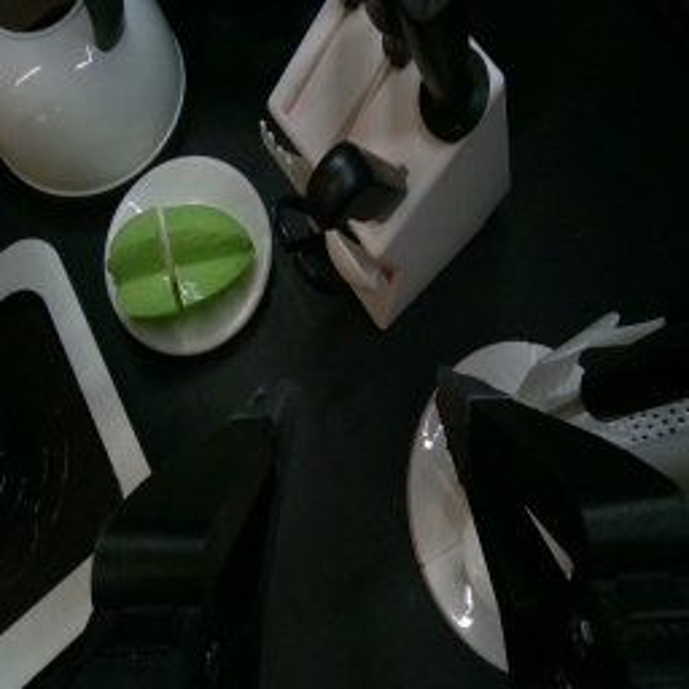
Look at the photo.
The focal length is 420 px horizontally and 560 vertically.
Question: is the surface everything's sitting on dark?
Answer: yes, the surface is black or very dark.

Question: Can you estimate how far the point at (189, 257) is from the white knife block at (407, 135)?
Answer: 12.1 cm

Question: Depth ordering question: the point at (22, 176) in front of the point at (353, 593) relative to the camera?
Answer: no

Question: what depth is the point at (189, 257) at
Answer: 22.4 cm

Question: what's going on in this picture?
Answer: a dim view past two black gripper fingers of a dark surface with kitchen items on it, including dishes, a pale block of utensils and a white container.

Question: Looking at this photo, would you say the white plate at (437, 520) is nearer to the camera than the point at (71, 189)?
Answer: yes

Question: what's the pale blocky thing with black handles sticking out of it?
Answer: it's a knife block holding knives and other utensils.

